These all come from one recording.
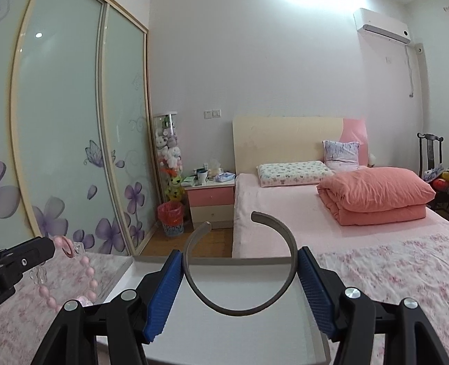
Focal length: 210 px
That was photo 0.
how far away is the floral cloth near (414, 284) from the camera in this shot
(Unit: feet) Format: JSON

{"estimate_ft": 0.7}

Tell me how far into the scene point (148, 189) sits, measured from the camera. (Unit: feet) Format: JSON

{"estimate_ft": 6.8}

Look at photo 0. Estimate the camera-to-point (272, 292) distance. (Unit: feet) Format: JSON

{"estimate_ft": 1.0}

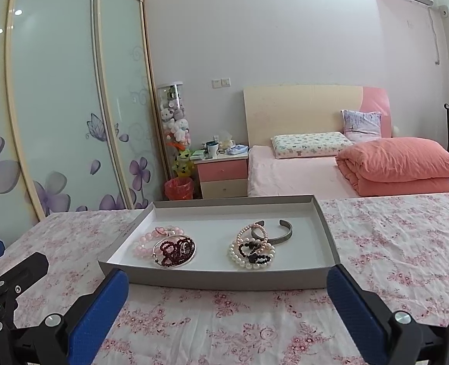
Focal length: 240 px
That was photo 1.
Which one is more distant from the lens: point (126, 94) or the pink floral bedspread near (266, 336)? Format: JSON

{"estimate": "point (126, 94)"}

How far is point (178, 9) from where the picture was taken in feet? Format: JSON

{"estimate_ft": 6.3}

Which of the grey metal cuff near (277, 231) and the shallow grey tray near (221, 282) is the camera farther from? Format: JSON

{"estimate": "grey metal cuff"}

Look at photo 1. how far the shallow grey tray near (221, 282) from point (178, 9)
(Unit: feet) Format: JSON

{"estimate_ft": 8.3}

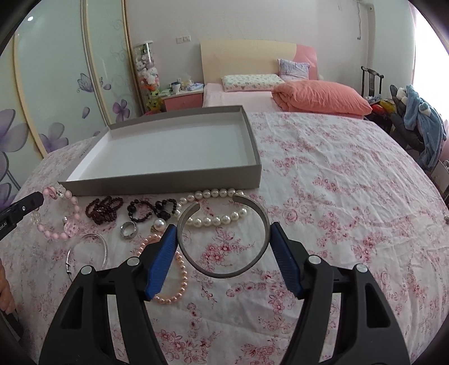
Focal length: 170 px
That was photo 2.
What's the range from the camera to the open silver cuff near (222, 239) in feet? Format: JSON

{"estimate_ft": 0.5}

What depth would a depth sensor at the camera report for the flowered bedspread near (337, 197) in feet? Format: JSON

{"estimate_ft": 0.6}

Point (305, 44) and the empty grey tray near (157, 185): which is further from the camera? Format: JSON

{"estimate": "point (305, 44)"}

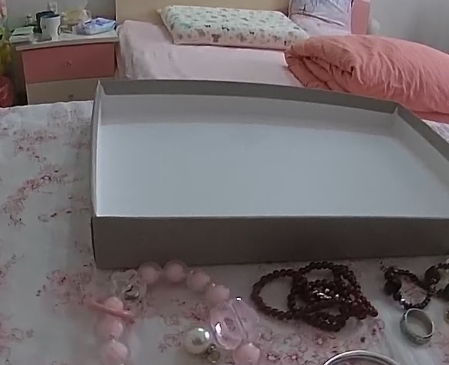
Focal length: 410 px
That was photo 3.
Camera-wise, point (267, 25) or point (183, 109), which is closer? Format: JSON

{"estimate": "point (183, 109)"}

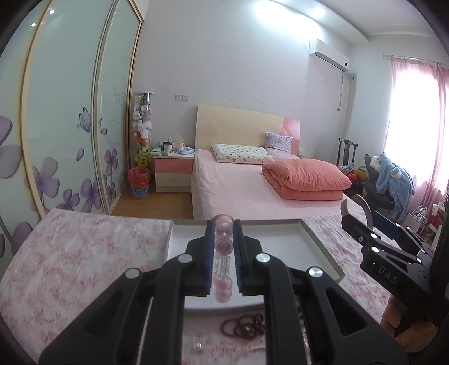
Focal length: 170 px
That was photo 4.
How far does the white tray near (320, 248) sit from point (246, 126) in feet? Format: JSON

{"estimate_ft": 6.6}

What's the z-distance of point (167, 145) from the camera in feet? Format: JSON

{"estimate_ft": 6.2}

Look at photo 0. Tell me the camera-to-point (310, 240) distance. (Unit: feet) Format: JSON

{"estimate_ft": 3.1}

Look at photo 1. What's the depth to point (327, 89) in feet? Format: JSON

{"estimate_ft": 6.5}

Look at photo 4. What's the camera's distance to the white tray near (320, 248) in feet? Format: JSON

{"estimate_ft": 1.1}

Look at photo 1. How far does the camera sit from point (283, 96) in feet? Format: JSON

{"estimate_ft": 6.7}

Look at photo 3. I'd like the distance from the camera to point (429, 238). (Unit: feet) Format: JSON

{"estimate_ft": 0.8}

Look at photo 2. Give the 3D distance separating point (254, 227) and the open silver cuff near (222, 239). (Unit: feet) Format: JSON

{"estimate_ft": 0.1}

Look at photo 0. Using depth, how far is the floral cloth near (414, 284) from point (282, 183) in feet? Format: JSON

{"estimate_ft": 5.0}

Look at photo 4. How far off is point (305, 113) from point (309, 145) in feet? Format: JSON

{"estimate_ft": 1.7}

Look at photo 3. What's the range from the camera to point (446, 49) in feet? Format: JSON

{"estimate_ft": 8.9}

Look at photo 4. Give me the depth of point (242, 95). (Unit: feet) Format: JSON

{"estimate_ft": 6.6}

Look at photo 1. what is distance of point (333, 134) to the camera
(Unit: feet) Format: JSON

{"estimate_ft": 6.4}

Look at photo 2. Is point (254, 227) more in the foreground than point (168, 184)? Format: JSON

{"estimate": true}

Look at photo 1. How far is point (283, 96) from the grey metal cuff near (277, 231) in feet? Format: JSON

{"estimate_ft": 6.4}

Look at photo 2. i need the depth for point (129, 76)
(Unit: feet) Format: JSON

{"estimate_ft": 5.2}

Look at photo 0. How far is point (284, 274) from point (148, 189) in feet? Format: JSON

{"estimate_ft": 6.4}

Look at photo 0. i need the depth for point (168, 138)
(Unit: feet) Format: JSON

{"estimate_ft": 6.6}

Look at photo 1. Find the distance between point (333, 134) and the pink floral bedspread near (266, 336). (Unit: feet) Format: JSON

{"estimate_ft": 6.8}

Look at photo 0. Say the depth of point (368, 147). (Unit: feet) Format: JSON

{"estimate_ft": 6.7}

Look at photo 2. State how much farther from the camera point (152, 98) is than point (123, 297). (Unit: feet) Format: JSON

{"estimate_ft": 5.6}

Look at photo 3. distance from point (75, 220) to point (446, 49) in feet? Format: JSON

{"estimate_ft": 10.7}

